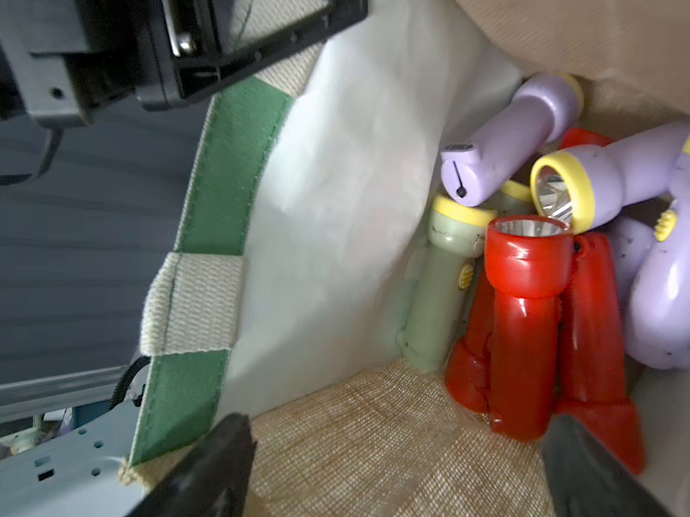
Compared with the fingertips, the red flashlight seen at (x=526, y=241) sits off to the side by 64 mm to the right.
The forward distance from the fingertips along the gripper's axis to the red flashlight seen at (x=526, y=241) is 116 mm.
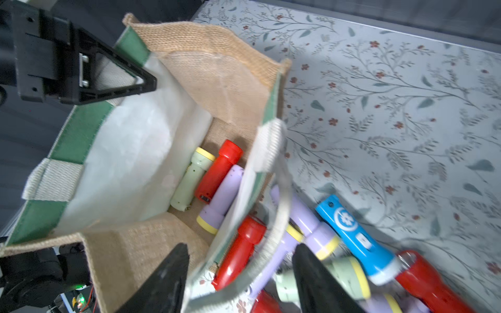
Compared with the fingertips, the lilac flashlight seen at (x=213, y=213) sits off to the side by 56 mm to the left.
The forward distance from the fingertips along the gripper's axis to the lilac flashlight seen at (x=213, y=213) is 176 mm.
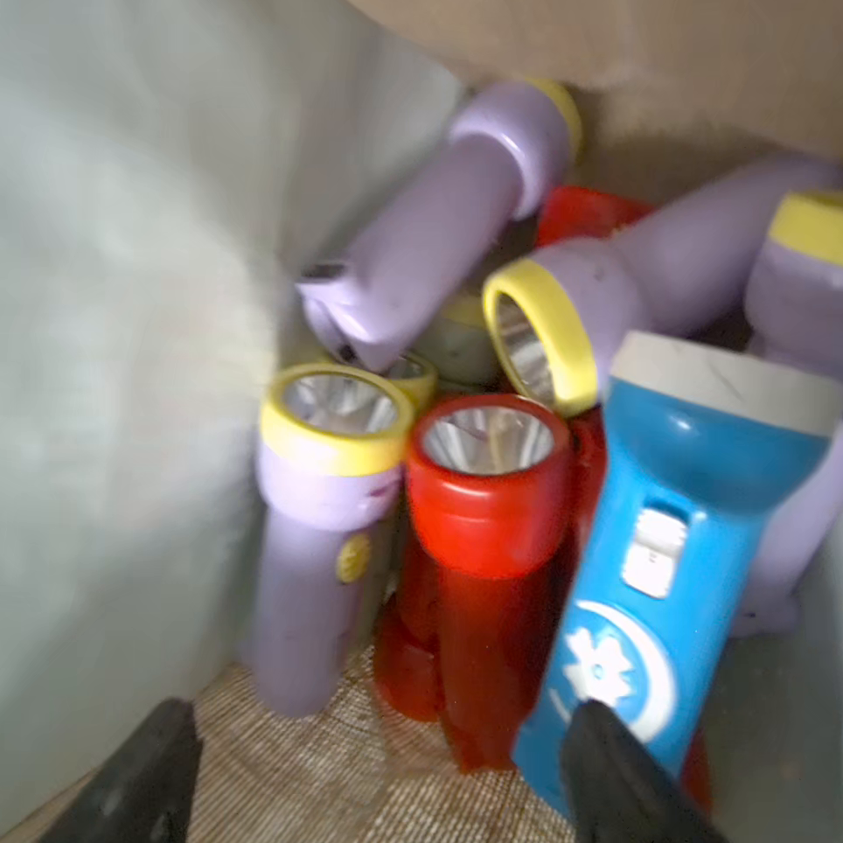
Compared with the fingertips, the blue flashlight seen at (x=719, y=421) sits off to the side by 69 mm to the right.
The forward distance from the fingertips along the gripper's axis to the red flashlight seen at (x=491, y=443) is 78 mm.
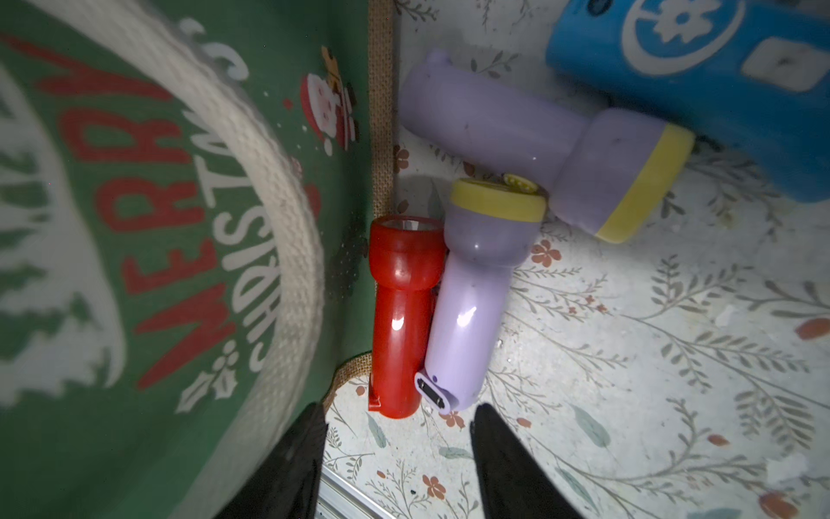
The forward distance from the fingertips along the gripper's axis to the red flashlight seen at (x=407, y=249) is 73 mm.
